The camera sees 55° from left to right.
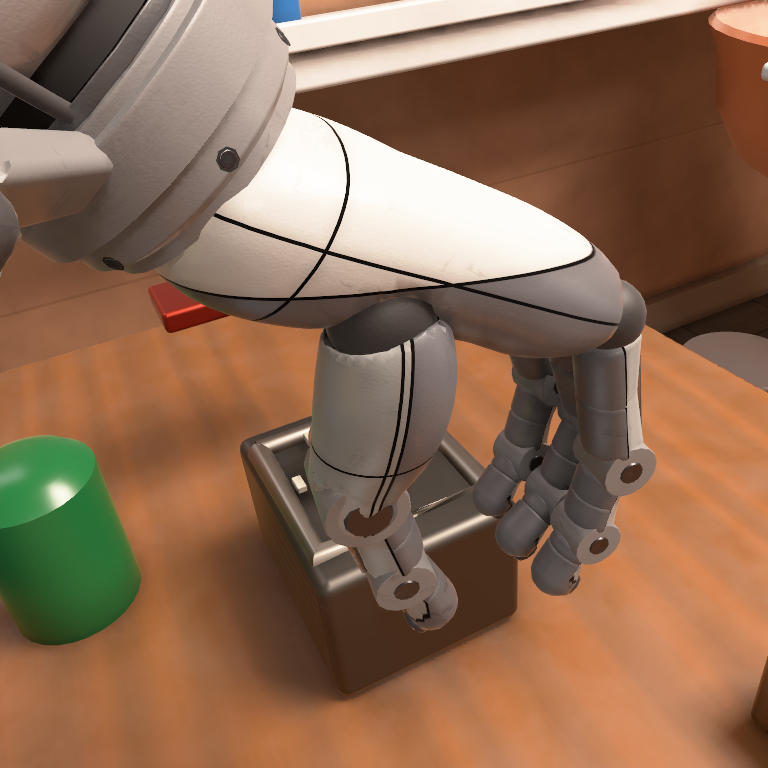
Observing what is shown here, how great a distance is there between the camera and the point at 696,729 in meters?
0.409

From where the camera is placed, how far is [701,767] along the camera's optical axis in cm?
39.2

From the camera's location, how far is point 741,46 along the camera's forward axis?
1.184m

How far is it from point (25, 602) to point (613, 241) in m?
1.889

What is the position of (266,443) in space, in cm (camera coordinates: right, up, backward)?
(-7.9, -4.0, -49.1)

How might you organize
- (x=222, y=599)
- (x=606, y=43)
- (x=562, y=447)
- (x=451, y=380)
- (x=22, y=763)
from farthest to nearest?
1. (x=606, y=43)
2. (x=222, y=599)
3. (x=22, y=763)
4. (x=562, y=447)
5. (x=451, y=380)

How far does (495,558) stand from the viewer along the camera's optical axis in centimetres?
44.2

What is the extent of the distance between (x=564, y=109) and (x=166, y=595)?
1.614 m

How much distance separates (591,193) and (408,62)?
0.935m

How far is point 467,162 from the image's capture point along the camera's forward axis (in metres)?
1.732

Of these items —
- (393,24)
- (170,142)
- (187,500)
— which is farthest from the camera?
(393,24)

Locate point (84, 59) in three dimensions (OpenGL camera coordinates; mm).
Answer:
(-45, 49, -110)

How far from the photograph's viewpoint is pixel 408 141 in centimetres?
164.0

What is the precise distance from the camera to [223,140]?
0.121 m

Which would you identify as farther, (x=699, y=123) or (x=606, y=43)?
(x=699, y=123)

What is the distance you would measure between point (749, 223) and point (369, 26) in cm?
166.2

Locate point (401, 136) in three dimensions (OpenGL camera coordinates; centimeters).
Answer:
(3.9, 55.0, -162.7)

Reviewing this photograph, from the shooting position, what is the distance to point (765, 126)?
119.0 cm

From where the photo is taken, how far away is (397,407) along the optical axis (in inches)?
5.95

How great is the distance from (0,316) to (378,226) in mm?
1497

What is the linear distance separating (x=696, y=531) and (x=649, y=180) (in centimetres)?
170.1

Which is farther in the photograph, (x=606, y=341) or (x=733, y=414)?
(x=733, y=414)
